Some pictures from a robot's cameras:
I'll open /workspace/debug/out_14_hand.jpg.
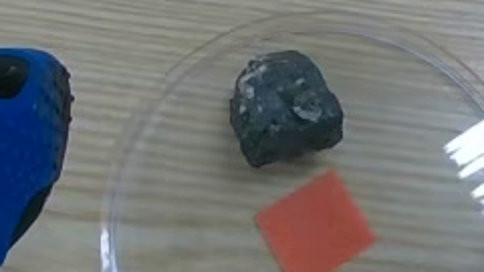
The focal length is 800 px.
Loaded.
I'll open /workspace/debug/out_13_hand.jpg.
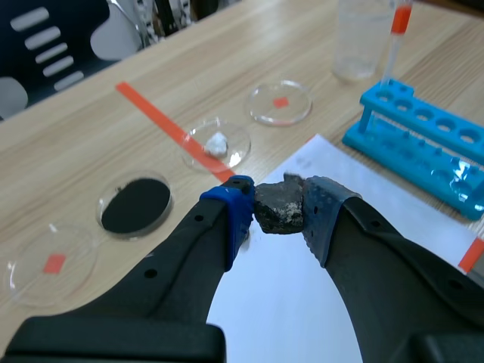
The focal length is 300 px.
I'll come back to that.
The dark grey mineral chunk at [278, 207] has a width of 2 cm.
